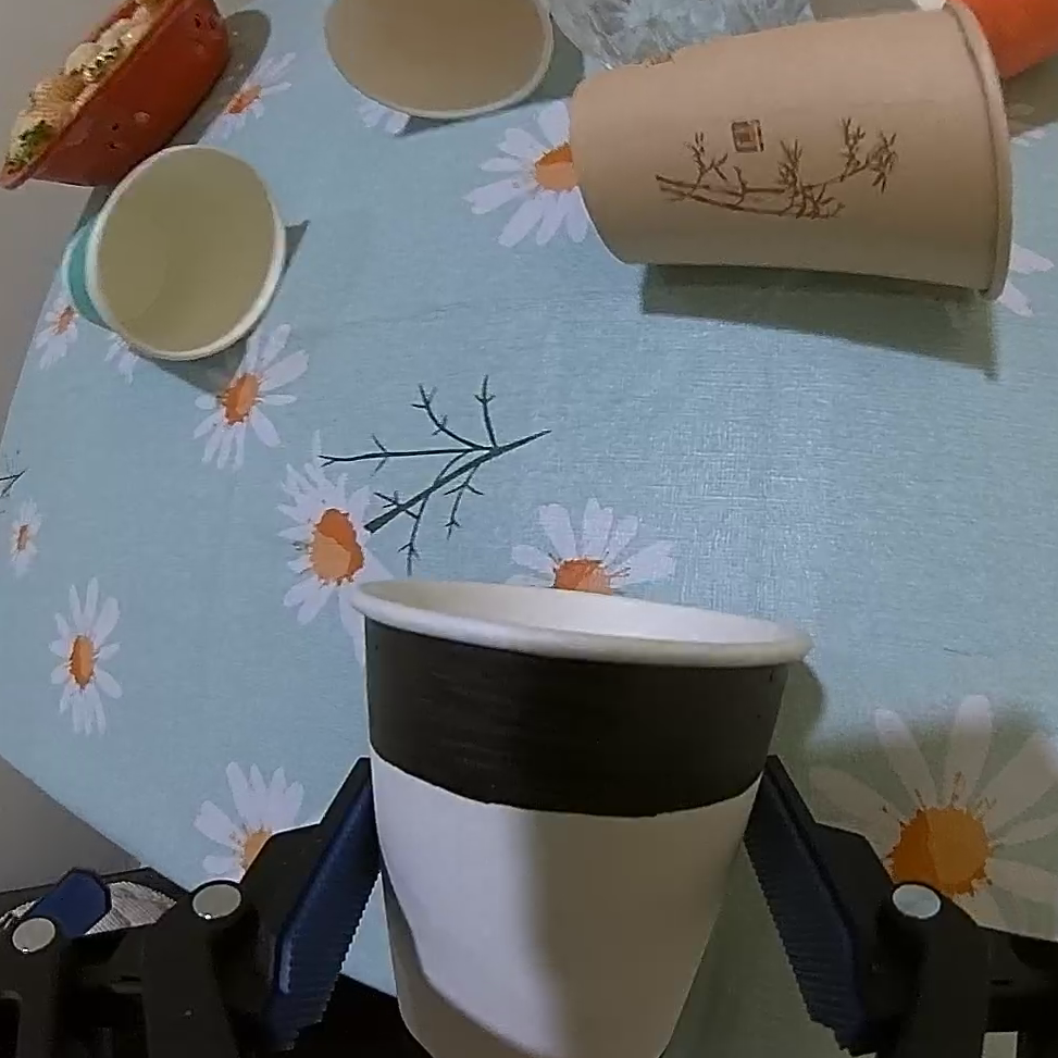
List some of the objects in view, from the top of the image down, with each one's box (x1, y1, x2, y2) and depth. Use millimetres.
1. brown paper cup: [570, 3, 1011, 297], 88 mm
2. teal and white cup: [65, 146, 286, 361], 175 mm

